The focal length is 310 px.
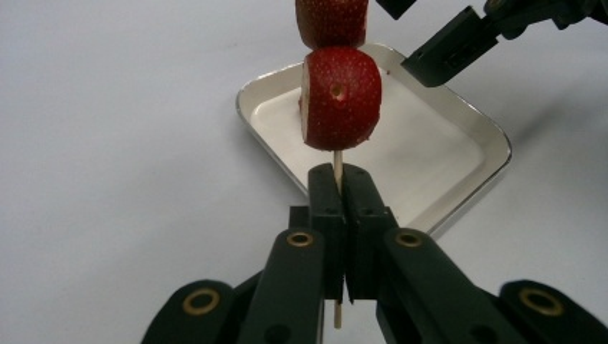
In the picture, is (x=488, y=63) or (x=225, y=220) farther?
(x=488, y=63)

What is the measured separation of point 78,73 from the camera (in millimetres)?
228

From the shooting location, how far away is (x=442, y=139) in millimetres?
229

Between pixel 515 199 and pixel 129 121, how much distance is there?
0.26 metres

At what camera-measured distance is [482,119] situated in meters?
0.23

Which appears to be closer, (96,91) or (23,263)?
(23,263)

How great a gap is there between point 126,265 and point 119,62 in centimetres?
16.8

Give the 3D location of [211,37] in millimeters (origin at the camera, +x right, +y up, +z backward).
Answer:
(-81, 118, -272)

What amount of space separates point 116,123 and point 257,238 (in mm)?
125

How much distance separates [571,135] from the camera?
0.25 metres

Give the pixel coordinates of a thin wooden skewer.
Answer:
(337, 158)

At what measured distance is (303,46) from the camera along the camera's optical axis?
11.07 inches

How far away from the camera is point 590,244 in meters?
0.19

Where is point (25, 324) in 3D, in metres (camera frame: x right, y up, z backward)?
(-0.121, -0.066, -0.135)

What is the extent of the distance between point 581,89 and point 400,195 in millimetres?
246

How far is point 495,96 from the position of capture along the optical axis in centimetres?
27.3

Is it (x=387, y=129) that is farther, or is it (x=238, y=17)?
(x=238, y=17)

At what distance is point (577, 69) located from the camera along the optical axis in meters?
0.32
